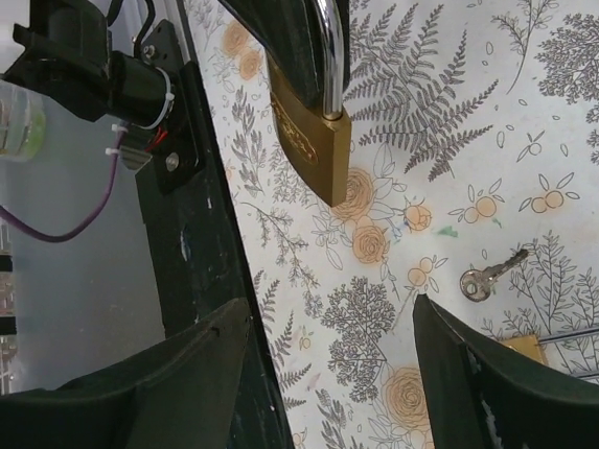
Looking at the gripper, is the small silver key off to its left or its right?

Right

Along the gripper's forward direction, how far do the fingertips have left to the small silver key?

0.06 m

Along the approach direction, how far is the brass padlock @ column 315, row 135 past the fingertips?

0.07 m

